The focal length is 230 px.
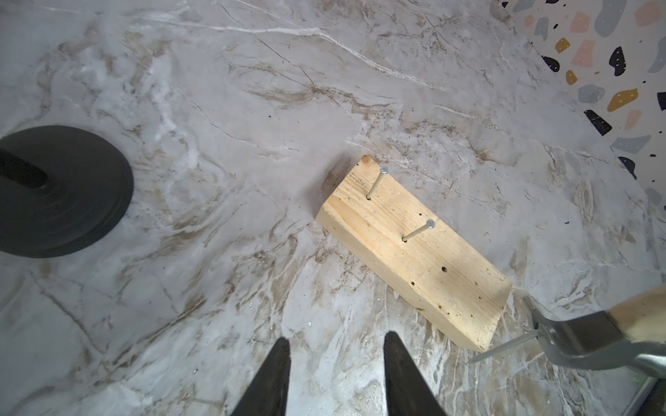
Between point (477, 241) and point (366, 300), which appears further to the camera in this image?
point (477, 241)

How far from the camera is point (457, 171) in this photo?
1.054 ft

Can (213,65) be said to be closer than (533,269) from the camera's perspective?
Yes

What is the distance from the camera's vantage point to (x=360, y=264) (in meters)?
0.26

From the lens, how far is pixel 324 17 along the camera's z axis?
34.6 centimetres

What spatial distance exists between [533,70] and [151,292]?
653mm

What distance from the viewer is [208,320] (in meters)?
0.21

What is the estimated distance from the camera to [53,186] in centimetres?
19.6

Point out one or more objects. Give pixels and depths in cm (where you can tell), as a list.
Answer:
- nail [504,346]
- wood block [432,262]: 23.1 cm

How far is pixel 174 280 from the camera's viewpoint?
8.36 inches

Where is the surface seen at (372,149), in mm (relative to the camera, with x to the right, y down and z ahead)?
(55, -80, 300)

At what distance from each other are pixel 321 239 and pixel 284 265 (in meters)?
0.05

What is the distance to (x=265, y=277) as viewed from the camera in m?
0.23

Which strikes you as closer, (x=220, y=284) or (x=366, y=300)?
(x=220, y=284)

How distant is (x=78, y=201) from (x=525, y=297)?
18.67 inches

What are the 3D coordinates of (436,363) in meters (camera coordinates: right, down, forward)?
(0.112, 0.144, 0.244)

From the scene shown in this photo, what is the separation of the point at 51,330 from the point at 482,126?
0.53m

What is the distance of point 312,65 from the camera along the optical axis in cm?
31.6
